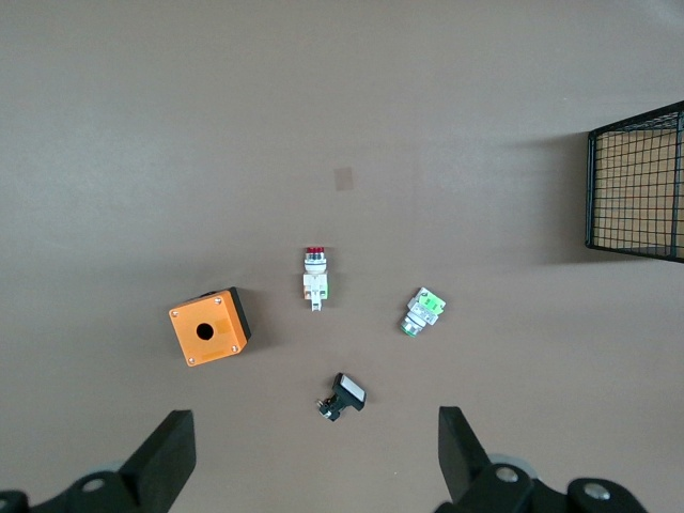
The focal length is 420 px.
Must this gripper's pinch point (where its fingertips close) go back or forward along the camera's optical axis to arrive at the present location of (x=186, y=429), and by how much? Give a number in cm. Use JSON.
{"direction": "back", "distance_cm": 2.0}

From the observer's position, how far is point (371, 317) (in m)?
0.579

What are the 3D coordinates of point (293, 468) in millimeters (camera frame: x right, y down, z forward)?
(-77, 307, 609)

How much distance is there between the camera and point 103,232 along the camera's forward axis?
56.2 cm

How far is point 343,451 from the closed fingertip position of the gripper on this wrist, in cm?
49.2

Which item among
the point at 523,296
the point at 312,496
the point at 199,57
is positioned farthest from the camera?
the point at 312,496

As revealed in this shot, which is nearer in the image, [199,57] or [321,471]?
[199,57]

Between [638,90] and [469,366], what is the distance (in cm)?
43.2

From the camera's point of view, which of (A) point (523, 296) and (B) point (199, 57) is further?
(A) point (523, 296)

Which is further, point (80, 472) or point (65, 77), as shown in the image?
point (80, 472)

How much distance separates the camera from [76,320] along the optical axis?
57.8 centimetres

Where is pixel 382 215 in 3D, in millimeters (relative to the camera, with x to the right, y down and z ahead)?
(50, -62, 561)

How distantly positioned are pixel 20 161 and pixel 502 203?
650 mm

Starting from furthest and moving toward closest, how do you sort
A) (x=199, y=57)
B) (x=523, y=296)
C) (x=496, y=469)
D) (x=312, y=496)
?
(x=312, y=496) > (x=523, y=296) > (x=199, y=57) > (x=496, y=469)

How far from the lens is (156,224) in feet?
1.842

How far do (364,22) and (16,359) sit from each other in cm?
66.7

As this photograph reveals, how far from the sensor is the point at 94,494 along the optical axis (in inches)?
3.91

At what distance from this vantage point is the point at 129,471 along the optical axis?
0.114m

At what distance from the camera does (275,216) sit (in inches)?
22.08

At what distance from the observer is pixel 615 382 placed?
59.4cm

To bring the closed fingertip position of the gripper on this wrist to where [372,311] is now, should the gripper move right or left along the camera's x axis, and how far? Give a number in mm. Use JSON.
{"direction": "right", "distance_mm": 48}

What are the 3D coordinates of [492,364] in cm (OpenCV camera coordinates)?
(20.9, 14.8, 58.9)

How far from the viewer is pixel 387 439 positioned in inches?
23.78

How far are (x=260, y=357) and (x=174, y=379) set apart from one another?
128mm

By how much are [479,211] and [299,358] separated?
1.056 feet

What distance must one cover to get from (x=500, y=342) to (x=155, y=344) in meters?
0.489

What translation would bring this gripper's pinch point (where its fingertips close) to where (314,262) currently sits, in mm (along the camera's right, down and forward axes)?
(-29, -61, 375)
